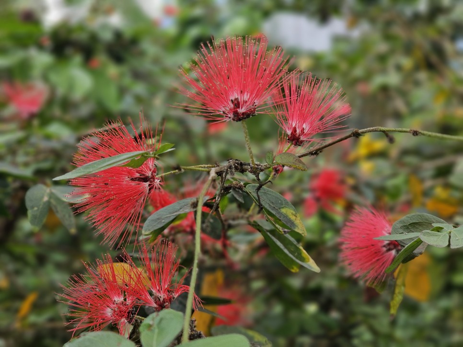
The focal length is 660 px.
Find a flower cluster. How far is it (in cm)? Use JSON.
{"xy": [124, 289], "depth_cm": 35.7}
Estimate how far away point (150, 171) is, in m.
0.383
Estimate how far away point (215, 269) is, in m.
0.555
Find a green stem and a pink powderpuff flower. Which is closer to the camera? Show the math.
Green stem: pixel (196, 257), depth ~ 32.2 cm
Pink powderpuff flower: pixel (116, 182), depth ~ 37.2 cm
Comparison: 32.2 < 37.2
Closer: green stem
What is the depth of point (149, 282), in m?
0.362
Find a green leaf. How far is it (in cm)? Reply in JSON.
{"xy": [101, 165], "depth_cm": 33.4}
